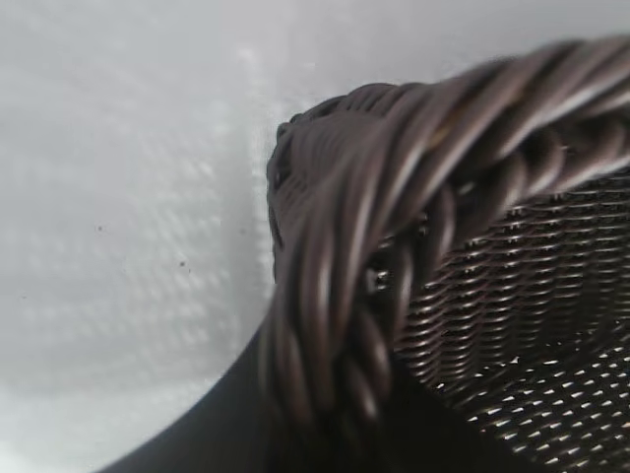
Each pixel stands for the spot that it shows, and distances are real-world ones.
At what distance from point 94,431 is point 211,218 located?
94 millimetres

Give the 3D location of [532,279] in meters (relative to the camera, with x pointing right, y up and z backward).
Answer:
(0.087, -0.023, -0.211)

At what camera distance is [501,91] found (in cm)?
6.3

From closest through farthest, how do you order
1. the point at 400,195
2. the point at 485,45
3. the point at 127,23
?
the point at 400,195
the point at 127,23
the point at 485,45

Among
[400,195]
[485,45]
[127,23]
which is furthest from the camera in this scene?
[485,45]

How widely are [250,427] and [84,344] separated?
126mm

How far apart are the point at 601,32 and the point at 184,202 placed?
0.611 ft

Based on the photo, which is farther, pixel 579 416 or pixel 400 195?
pixel 579 416

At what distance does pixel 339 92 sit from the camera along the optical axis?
0.177m

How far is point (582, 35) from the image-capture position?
215 mm

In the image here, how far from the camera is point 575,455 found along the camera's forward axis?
0.662ft

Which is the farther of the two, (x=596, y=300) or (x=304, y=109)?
(x=596, y=300)

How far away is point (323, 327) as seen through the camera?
6.3 centimetres

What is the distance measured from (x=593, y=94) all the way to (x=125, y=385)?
0.587 ft

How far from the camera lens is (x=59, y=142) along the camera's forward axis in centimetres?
15.0

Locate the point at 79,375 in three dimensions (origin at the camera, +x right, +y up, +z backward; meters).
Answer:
(-0.085, -0.053, -0.179)

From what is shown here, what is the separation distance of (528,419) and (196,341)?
138mm

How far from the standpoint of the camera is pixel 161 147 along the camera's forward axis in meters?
0.158

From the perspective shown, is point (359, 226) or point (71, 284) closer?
point (359, 226)

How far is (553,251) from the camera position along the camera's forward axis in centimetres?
21.1

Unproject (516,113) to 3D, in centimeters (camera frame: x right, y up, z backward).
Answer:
(2.4, 1.3, -6.3)

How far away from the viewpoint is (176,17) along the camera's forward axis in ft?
0.482
